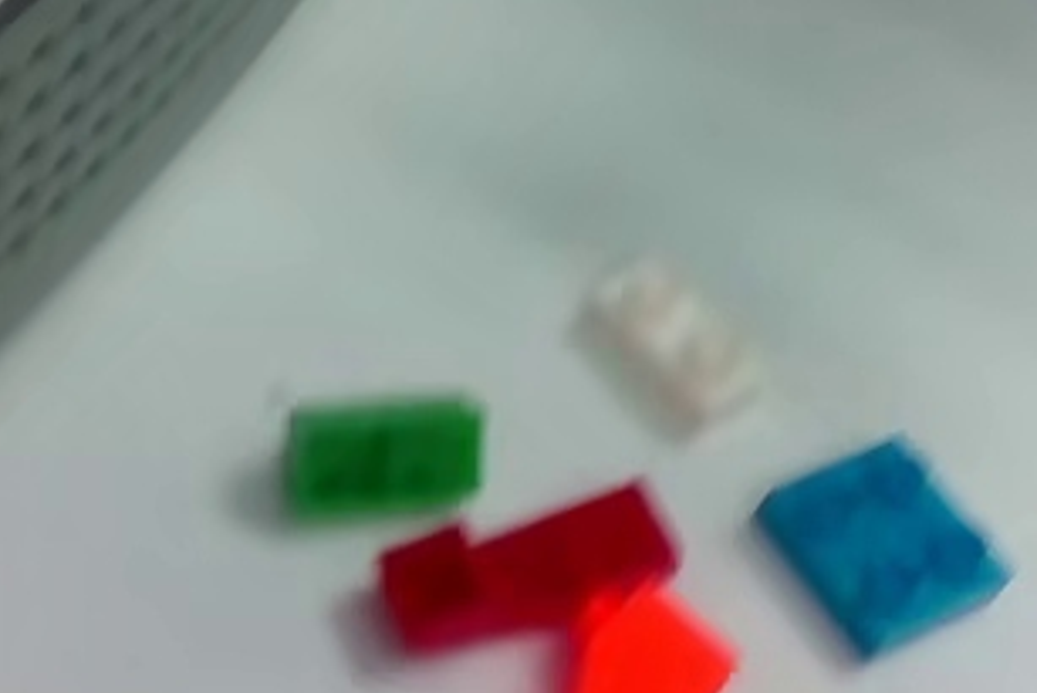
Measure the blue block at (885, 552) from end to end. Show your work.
Actual size ~ 3.2 cm
Edges: (818, 466), (941, 623)
Size in the image = sqrt((941 - 818)**2 + (623 - 466)**2) = 199 px
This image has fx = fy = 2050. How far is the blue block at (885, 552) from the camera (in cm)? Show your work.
Distance from the camera = focal length * actual size / size in the image = 2050 * 3.2 / 199 = 33.0 cm
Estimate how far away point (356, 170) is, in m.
0.391
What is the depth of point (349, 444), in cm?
33.4
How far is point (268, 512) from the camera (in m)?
0.335
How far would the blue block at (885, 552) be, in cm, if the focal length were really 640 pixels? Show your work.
Distance from the camera = focal length * actual size / size in the image = 640 * 3.2 / 199 = 10.3 cm
